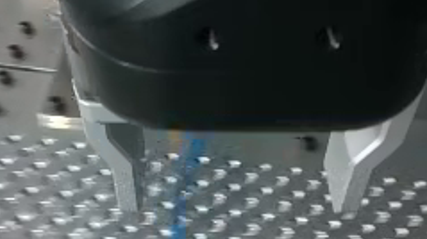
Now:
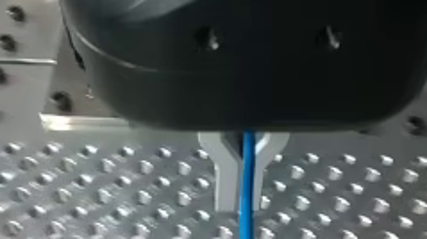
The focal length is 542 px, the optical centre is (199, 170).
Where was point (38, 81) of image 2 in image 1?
[39, 85]
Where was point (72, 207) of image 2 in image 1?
[58, 191]
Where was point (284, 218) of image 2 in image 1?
[236, 214]
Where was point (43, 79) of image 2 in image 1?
[44, 84]
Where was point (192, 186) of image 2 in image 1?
[160, 181]
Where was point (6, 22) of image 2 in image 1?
[17, 34]
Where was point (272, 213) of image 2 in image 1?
[225, 209]
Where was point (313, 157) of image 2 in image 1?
[266, 167]
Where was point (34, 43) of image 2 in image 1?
[39, 54]
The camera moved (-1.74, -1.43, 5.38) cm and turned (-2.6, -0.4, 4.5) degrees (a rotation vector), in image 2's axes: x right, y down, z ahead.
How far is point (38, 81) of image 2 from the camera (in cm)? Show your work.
Same point in image 1: (39, 85)
Lens distortion: small
Corrected for the turn = (39, 85) rotated by (2.6, 0.4, -4.5) degrees = (35, 73)
Parallax in y = 73 - 81 = -8 px, too small to triangulate
Depth by eye: about 32.4 cm
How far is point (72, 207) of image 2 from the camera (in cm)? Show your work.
Same point in image 1: (58, 191)
Lens distortion: small
Corrected for the turn = (58, 191) rotated by (2.6, 0.4, -4.5) degrees = (63, 177)
Parallax in y = 177 - 207 = -30 px
Pixels from centre = 177 - 170 = 7 px
Depth = (focal length * move down - pixels from centre * move ahead) / parallax = (542 * (-1.43) - 7 * 5.38) / (-30) = (-775.06 - 37.66) / (-30) = -812.72 / (-30) = 27.1 cm
